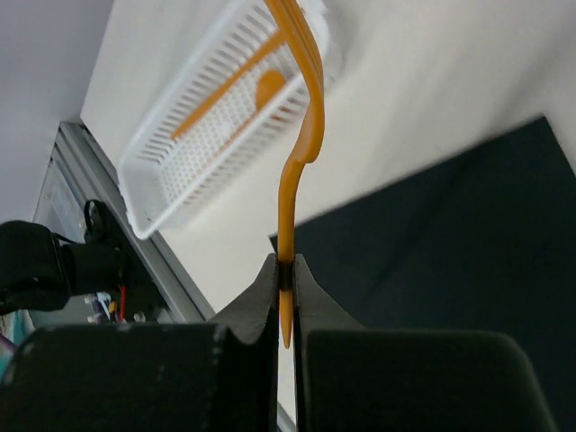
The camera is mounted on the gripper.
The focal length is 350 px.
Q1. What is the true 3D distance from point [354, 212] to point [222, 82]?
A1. around 18.7 centimetres

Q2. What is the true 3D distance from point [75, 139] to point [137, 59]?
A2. around 21.0 centimetres

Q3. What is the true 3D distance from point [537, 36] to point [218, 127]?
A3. around 25.4 centimetres

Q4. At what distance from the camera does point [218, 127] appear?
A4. around 33.9 centimetres

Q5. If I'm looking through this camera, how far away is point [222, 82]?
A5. around 33.4 centimetres

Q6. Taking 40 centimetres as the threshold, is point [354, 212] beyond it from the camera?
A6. no

